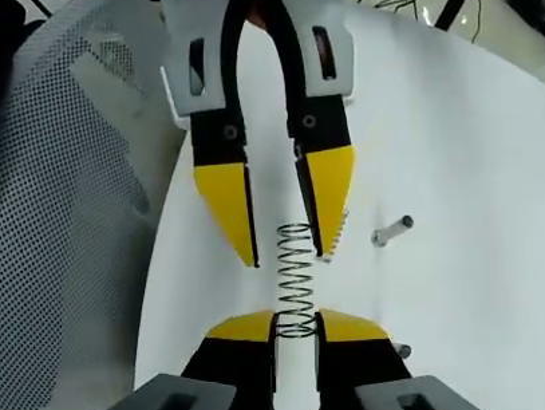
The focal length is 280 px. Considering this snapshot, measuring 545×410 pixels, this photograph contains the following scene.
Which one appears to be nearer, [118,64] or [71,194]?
[71,194]

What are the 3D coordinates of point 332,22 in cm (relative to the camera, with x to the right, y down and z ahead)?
(2.6, -8.0, 10.4)

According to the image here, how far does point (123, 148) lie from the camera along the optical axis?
0.803 feet

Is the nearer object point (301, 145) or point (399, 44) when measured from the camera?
point (301, 145)

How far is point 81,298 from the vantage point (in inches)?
7.64

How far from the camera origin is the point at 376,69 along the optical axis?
0.343 meters

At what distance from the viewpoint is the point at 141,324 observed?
217 millimetres

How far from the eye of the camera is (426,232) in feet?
0.858

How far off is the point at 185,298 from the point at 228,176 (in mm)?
158

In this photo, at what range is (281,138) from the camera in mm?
289

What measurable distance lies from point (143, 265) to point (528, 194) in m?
0.519

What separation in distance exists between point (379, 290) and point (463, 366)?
0.138 m

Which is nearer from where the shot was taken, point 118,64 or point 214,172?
point 214,172

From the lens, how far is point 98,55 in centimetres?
18.7

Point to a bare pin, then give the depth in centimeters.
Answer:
(394, 229), 21.5 centimeters

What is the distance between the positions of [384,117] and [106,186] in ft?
1.021

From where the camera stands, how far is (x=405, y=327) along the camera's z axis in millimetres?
226

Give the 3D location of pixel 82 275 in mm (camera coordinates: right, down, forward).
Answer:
(-163, 62, 198)
